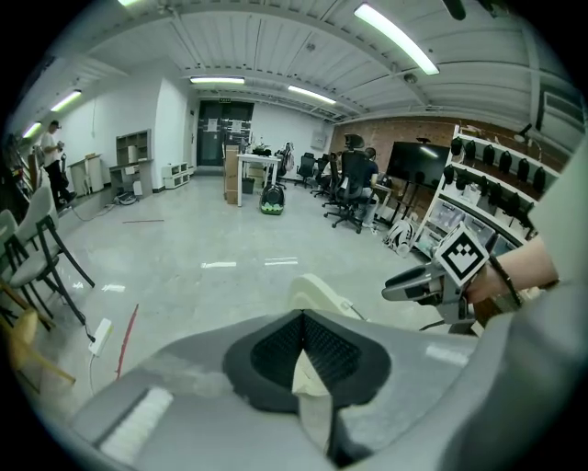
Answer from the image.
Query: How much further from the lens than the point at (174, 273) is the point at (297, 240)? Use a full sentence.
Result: The distance from the camera to the point at (297, 240) minus the distance to the point at (174, 273) comes out to 0.7 m.
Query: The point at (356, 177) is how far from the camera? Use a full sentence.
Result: From the lens, the point at (356, 177) is about 1.7 m away.
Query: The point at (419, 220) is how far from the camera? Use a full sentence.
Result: From the viewpoint of this photo, the point at (419, 220) is 2.1 m away.
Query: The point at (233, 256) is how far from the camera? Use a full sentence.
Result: The z-distance from the camera to the point at (233, 256) is 1.1 m.
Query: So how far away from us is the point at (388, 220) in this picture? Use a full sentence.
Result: The point at (388, 220) has a depth from the camera of 2.8 m.
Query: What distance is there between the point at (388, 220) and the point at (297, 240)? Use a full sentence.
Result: The 3D distance between the point at (388, 220) and the point at (297, 240) comes to 2.4 m.
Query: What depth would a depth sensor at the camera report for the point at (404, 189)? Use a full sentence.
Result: The estimated depth of the point at (404, 189) from the camera is 2.1 m.
